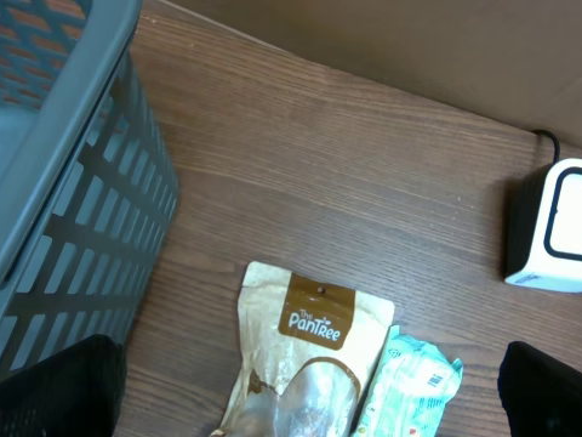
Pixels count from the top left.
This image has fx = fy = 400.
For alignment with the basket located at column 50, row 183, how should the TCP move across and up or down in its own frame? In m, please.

Left: 0.089 meters and up: 0.024 meters.

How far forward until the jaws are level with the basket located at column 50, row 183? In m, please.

Around 0.055 meters.

